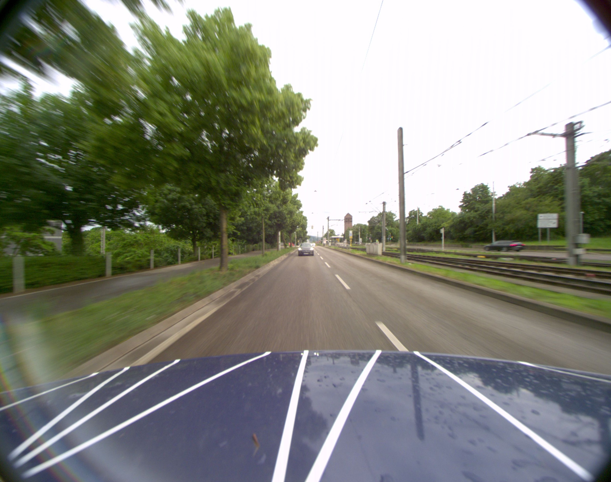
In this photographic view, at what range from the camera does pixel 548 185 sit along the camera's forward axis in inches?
1437

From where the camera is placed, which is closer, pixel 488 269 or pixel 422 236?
pixel 488 269

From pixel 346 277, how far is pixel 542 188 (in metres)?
50.3

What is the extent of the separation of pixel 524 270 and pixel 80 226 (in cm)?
2110

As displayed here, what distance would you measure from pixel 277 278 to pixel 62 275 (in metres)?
7.76

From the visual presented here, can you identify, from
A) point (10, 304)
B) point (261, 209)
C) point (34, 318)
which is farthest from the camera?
point (261, 209)

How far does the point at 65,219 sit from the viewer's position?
1016 centimetres

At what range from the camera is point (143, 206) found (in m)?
11.5

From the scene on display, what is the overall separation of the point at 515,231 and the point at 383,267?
108 feet

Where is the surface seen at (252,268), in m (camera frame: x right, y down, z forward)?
(-2.74, 1.27, 10.84)

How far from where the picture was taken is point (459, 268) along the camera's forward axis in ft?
36.8

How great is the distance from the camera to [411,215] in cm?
7406

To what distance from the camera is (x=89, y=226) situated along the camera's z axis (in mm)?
11304

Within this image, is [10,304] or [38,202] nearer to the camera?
[10,304]

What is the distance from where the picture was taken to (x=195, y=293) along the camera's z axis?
552 cm

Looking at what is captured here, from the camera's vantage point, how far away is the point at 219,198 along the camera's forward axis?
9183 millimetres

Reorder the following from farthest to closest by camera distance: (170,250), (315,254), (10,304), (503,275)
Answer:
(170,250)
(315,254)
(503,275)
(10,304)

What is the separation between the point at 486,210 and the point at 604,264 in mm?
26672

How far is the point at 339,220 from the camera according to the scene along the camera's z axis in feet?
188

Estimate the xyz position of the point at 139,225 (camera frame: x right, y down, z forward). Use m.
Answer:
(-8.67, -0.92, 11.16)

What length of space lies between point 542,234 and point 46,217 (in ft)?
170

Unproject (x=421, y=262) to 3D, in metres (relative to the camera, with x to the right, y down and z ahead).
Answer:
(8.19, 1.36, 15.37)
